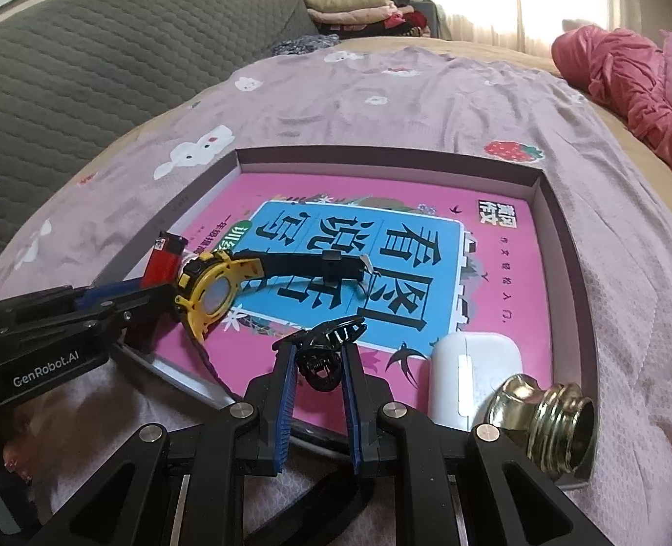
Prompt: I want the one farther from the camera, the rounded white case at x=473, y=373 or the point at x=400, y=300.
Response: the point at x=400, y=300

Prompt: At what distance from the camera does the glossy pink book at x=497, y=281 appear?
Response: ~16.5 cm

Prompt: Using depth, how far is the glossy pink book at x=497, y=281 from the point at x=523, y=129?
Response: ~30.2 cm

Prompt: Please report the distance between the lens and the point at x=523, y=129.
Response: ~32.1 cm

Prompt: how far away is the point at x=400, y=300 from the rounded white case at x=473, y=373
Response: ~6.6 cm

